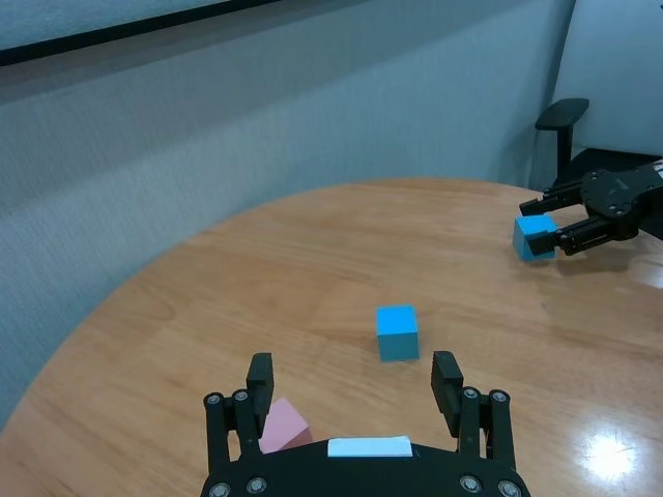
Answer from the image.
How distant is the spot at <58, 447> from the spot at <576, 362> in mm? 386
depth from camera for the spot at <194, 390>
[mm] 326
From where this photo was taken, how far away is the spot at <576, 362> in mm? 286
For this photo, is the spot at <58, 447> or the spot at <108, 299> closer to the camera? spot at <58, 447>
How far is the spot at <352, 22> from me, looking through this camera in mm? 624
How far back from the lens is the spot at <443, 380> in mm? 158
